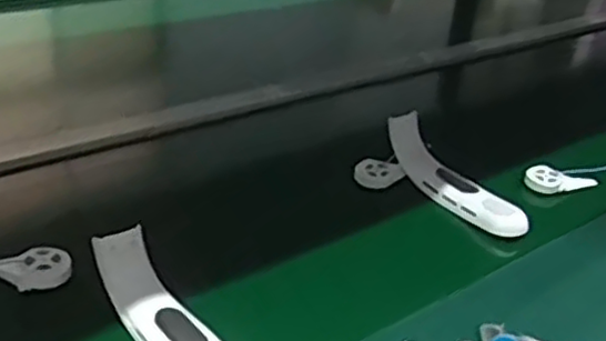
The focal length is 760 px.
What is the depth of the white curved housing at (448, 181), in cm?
86.2
